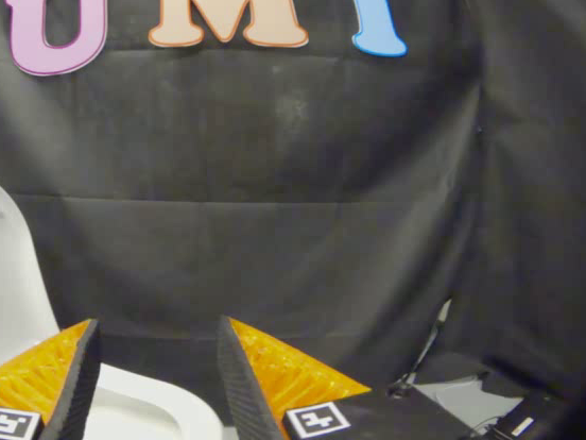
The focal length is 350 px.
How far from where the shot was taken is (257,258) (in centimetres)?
72.3

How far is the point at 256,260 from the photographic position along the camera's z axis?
28.50 inches

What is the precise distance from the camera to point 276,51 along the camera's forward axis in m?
0.632

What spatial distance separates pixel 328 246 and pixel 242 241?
18.9cm

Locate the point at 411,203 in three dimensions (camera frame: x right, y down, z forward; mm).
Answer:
(284, -37, 790)

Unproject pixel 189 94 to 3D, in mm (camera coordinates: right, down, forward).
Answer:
(-189, -282, 614)

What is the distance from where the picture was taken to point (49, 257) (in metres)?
0.607

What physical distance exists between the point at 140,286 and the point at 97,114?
1.403 feet

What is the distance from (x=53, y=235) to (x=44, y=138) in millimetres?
244

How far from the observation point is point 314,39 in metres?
0.645

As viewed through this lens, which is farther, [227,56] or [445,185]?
[445,185]

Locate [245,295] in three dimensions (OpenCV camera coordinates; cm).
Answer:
(-9.4, 18.8, 73.5)

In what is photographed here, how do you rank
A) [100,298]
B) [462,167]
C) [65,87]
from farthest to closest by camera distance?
[462,167] > [100,298] > [65,87]

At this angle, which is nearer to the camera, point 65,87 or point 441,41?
point 65,87

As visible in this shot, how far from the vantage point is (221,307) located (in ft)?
2.384

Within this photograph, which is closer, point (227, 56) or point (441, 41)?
point (227, 56)

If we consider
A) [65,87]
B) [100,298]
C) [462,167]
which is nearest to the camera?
[65,87]

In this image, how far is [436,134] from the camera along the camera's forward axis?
0.771 m

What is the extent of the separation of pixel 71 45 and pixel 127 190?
1.283 ft

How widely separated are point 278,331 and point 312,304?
0.103m

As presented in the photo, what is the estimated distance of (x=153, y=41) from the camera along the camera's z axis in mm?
564

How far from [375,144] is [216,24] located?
0.435 metres

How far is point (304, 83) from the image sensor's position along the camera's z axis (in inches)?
26.11
